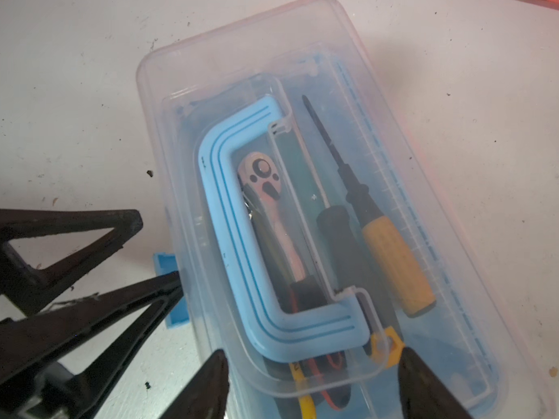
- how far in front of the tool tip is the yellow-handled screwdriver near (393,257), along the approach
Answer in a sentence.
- Looking down the gripper's axis, the fingertips are behind the yellow-handled screwdriver near (393,257) by 2.6 inches.
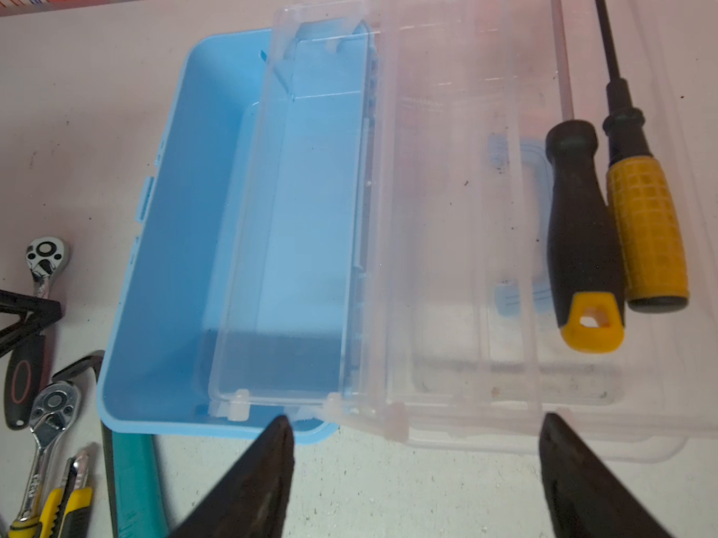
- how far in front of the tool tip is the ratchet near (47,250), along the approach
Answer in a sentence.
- Looking down the gripper's axis, the fingertips are behind the ratchet near (47,250) by 9.2 inches.
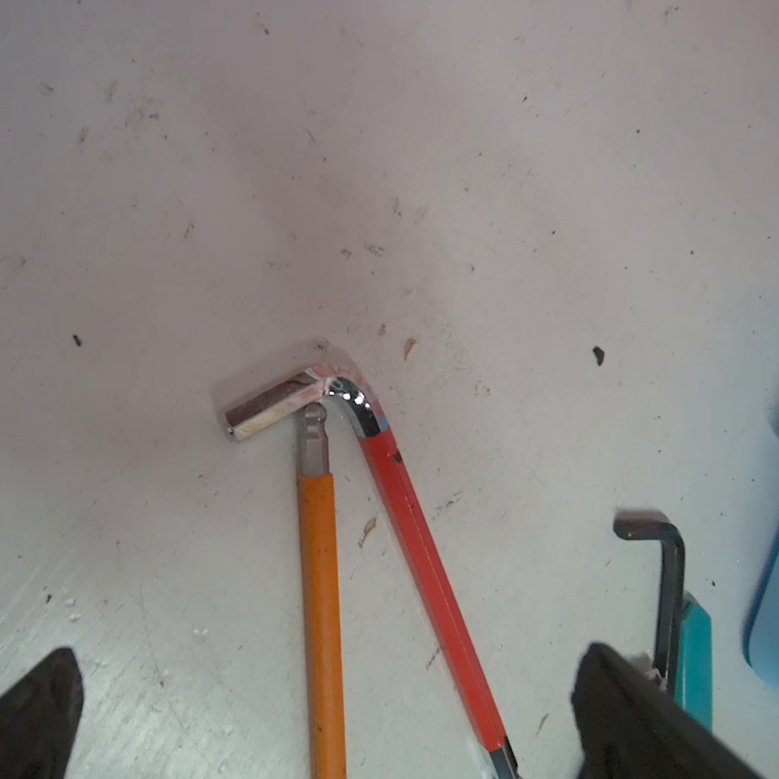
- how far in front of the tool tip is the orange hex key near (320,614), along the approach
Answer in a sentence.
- Looking down the gripper's axis, the fingertips are behind the orange hex key near (320,614) by 2.1 inches.
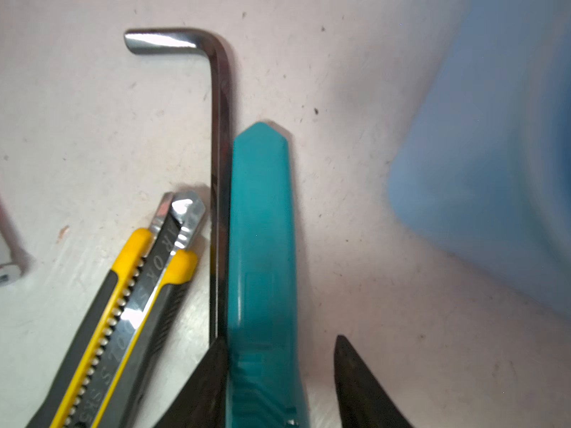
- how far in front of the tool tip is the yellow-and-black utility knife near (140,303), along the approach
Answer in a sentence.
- Looking down the gripper's axis, the fingertips are behind the yellow-and-black utility knife near (140,303) by 0.4 inches.
